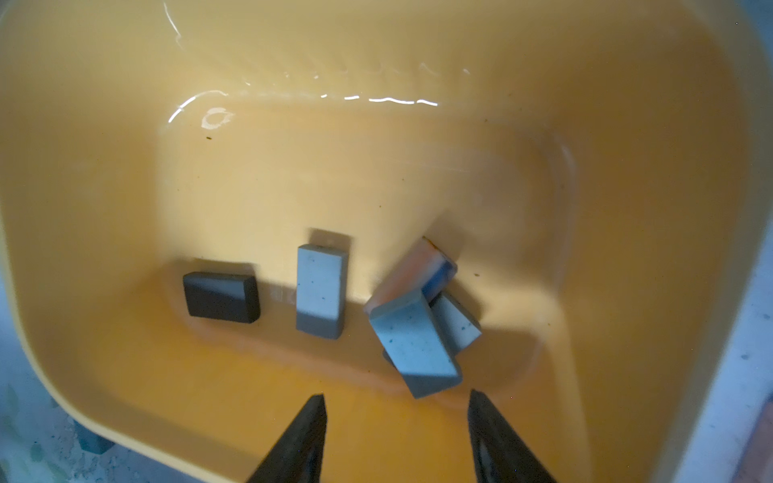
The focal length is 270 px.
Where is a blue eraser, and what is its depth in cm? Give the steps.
Pixel: (320, 299)
Edge pixels: (318, 336), (323, 247)
Apparent size = sqrt((323 - 318)^2 + (336 - 247)^2) = 89 px
Actual size ≈ 4.5 cm
Distance from the camera = focal length * actual size / apparent size = 270 * 4.5 / 89 = 13.7 cm
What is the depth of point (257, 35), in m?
0.111
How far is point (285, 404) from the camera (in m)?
0.136
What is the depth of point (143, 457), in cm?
22.4
